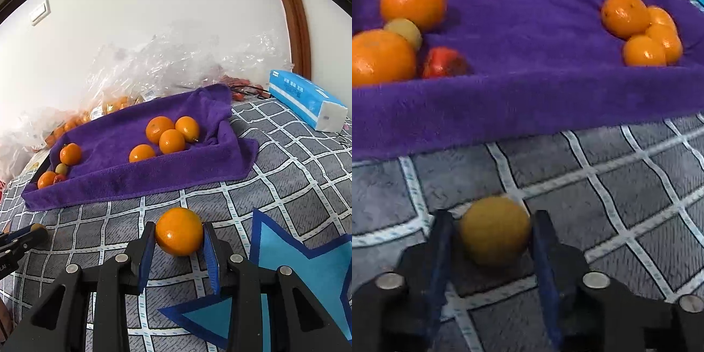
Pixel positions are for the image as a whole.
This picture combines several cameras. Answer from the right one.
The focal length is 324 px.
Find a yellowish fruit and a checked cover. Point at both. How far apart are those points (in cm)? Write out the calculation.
Yellowish fruit: at (494, 230), depth ≈ 10.7 cm
Checked cover: at (602, 193), depth ≈ 15.0 cm
Difference in the image plane ≈ 5.3 cm
Depth difference = 15.0 - 10.7 = 4.3 cm
Total distance = √(difference in the image plane² + depth difference²) = √(5.3² + 4.3²) = 6.8 cm
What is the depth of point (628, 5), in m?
0.231
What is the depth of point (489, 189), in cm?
14.0
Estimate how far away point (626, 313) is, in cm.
6.2
